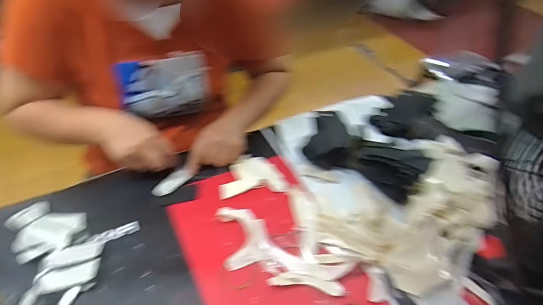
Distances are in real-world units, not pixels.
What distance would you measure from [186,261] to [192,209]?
9.1 centimetres

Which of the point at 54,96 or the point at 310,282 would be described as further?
the point at 54,96

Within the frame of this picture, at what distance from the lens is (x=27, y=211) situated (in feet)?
1.64

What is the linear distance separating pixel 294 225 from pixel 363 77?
1.86m

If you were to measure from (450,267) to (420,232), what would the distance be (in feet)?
0.19

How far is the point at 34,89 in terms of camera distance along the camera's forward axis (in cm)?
56.8

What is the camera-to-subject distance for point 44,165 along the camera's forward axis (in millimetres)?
1506

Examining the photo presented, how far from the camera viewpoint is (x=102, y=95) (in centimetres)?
60.7

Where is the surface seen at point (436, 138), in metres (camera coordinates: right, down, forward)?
(0.279, -0.022, 0.608)

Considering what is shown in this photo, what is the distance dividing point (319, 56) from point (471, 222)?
1963 millimetres

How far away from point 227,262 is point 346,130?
30.8 centimetres

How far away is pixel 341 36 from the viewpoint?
7.383 ft

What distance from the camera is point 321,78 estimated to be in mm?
2369

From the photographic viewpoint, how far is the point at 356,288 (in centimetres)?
45.9

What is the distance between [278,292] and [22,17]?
1.767 feet

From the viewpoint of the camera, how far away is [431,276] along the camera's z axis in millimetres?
465

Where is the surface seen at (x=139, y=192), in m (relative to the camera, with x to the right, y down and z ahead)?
(-0.220, 0.066, 0.554)

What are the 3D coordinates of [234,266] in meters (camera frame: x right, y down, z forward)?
(-0.052, 0.158, 0.466)

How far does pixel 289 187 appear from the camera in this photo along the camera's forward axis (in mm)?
576

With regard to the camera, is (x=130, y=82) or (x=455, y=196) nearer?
(x=455, y=196)

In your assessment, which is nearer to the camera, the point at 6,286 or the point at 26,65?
the point at 6,286
